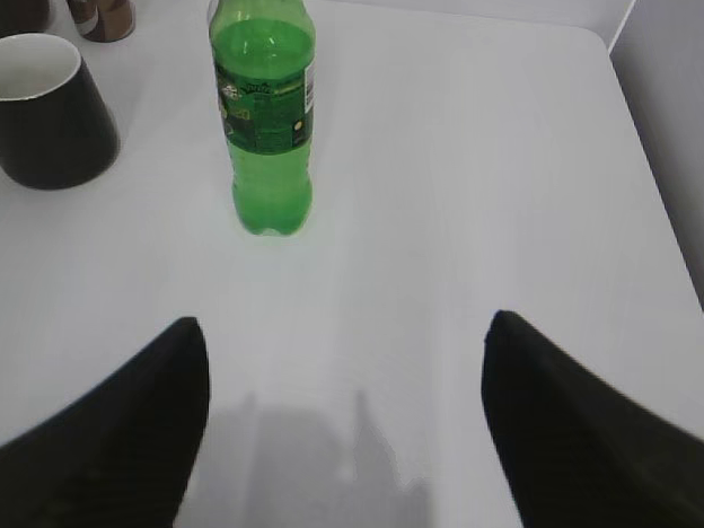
Looking at this photo, what's the depth of the point at <175, 43> (inches)?
Answer: 21.2
Looking at this photo, what's the depth of the point at <58, 167> (inches)?
Answer: 16.0
Looking at this photo, what's the depth of the point at <572, 41> (inches)?
Answer: 23.0
Looking at this photo, what's the depth of the point at <590, 164> (inches)?
Answer: 18.9
